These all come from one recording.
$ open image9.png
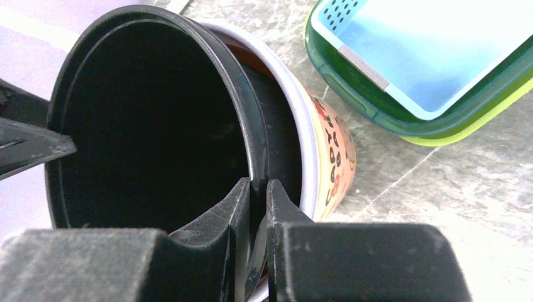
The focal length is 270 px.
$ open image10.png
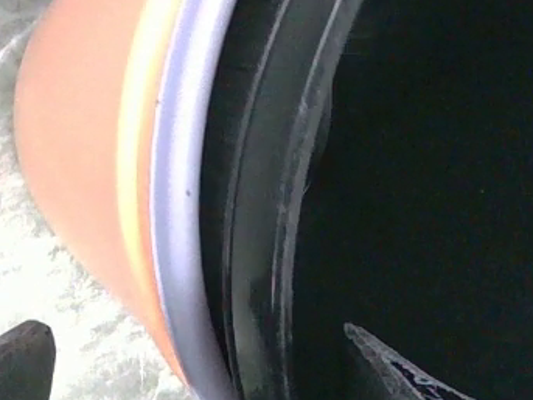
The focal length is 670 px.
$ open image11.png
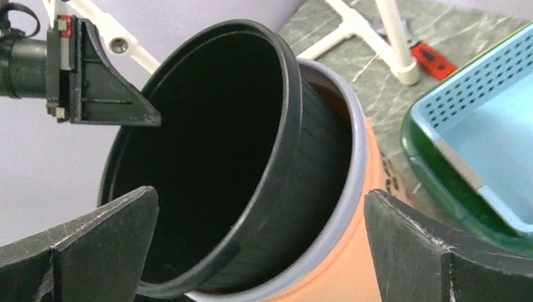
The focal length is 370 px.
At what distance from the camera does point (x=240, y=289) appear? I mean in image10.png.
It's 4.8 in away.
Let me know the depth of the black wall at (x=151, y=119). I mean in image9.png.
Roughly 11.9 in from the viewpoint.
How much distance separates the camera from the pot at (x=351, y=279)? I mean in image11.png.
Around 12.9 in.
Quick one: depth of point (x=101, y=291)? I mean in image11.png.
4.1 in or so.
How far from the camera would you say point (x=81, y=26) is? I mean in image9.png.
It's about 22.2 in away.
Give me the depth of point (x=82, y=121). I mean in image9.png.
Roughly 10.5 in.
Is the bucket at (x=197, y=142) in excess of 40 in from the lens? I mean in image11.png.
No
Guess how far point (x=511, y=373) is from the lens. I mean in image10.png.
9.9 in or so.
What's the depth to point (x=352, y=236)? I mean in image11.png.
The camera is 11.1 in from point (x=352, y=236).
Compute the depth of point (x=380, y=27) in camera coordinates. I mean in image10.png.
Looks like 11.6 in.
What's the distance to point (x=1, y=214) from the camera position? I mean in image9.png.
23.8 in, roughly.
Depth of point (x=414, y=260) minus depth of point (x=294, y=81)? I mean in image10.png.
6.3 in more distance.
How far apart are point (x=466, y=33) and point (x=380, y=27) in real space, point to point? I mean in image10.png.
Estimated: 1.4 in.
